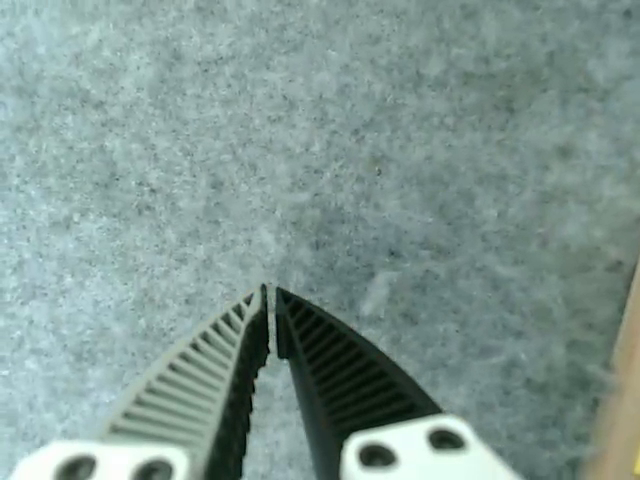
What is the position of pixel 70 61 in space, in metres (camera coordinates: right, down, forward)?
(-0.084, -0.061, 0.154)

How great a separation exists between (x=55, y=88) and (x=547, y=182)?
0.548 ft

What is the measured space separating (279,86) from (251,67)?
0.037 feet

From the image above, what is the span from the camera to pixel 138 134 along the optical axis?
6.04 inches

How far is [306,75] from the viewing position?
0.490 ft

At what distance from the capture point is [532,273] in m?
0.147

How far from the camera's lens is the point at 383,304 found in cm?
15.0

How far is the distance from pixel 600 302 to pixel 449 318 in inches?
1.90

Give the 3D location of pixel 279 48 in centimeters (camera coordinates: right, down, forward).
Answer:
(-1.3, -6.4, 15.0)

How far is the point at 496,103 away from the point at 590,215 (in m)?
0.047

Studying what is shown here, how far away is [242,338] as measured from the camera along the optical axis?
10.4cm

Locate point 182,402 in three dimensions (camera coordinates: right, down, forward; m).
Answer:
(-0.026, 0.030, 0.085)

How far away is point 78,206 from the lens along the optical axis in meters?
0.156

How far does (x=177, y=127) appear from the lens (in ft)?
0.500

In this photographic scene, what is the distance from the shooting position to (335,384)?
0.092 metres

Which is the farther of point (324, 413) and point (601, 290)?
point (601, 290)

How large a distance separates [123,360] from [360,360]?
9.8 cm

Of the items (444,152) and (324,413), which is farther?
(444,152)

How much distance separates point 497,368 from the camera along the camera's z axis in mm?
149

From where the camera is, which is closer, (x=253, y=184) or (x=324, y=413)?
(x=324, y=413)

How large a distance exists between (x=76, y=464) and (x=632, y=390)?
6.04 inches
